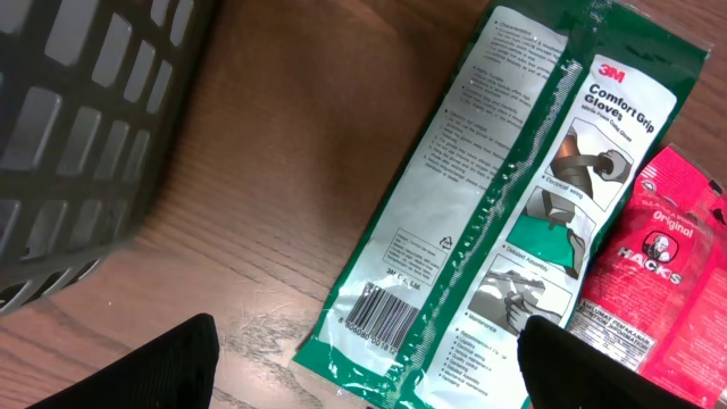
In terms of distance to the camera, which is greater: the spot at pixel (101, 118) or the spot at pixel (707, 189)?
The spot at pixel (707, 189)

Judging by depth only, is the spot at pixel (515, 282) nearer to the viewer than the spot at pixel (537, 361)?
No

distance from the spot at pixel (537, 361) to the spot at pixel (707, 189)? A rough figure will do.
23 centimeters

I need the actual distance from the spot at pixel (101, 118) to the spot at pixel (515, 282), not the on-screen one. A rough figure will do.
23 centimeters

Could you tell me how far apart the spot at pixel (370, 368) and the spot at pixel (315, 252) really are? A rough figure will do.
8 centimeters

